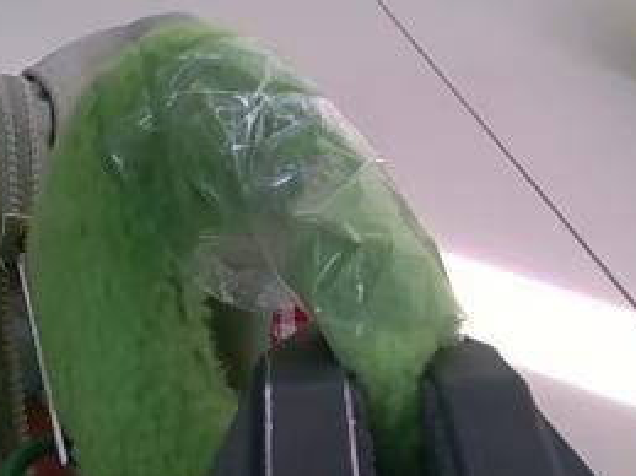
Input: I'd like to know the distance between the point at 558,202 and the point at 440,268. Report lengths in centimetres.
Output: 27.9 centimeters
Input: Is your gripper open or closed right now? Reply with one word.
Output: Closed
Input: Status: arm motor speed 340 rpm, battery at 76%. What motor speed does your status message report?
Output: 340 rpm
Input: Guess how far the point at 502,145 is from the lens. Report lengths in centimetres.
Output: 38.5 centimeters
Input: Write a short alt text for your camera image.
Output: Dark gripper fingers holding a fuzzy green item with clear plastic around it.
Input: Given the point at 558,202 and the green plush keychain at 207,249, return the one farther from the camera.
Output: The point at 558,202
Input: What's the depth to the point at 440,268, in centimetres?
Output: 9.4 centimeters
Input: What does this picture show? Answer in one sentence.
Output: A fuzzy green item partly wrapped in clear plastic is held between dark gripper fingers, with a grey zippered item at the left and a pale surface behind.
